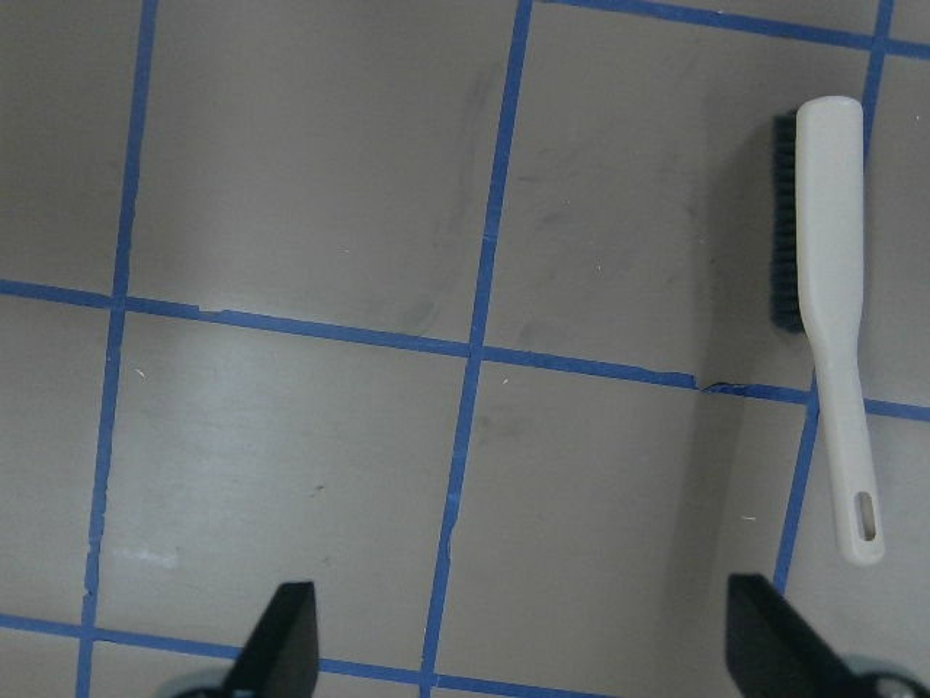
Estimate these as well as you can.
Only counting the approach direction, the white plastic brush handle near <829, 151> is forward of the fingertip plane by 10 in.
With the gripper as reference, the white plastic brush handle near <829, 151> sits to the right.
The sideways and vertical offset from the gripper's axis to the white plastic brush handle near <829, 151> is 8 in right and 6 in up.
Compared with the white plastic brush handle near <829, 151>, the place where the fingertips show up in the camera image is lower.
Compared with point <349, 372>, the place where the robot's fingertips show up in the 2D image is lower.
